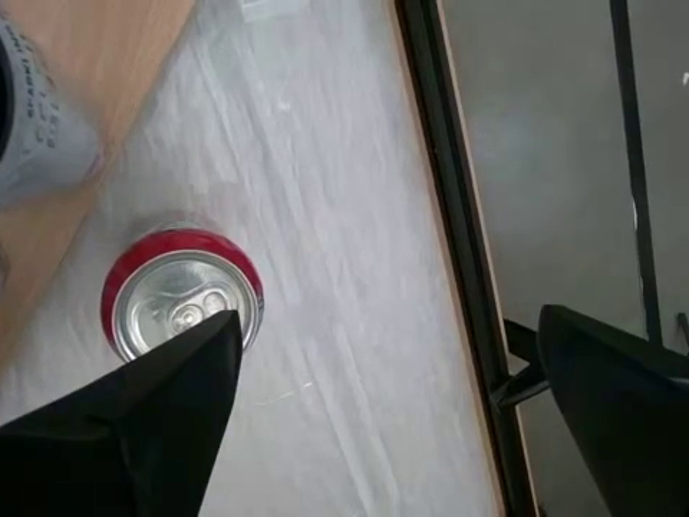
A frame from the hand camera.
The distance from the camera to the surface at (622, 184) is 157.0 centimeters.
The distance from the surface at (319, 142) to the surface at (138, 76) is 12.1 centimeters.
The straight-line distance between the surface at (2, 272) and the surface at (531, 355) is 38.7 centimeters.
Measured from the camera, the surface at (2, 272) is 22.0 centimeters away.
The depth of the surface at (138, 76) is 22.6 centimeters.
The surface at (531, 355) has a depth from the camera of 40.8 centimeters.
